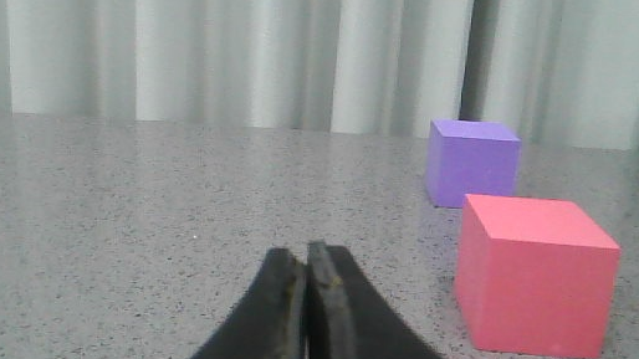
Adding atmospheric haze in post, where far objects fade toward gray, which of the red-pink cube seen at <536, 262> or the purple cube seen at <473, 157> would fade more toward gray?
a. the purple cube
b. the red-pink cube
a. the purple cube
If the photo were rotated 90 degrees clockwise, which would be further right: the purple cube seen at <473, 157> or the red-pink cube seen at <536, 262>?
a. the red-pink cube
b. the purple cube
b. the purple cube
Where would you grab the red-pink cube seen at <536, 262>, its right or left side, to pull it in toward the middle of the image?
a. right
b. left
b. left
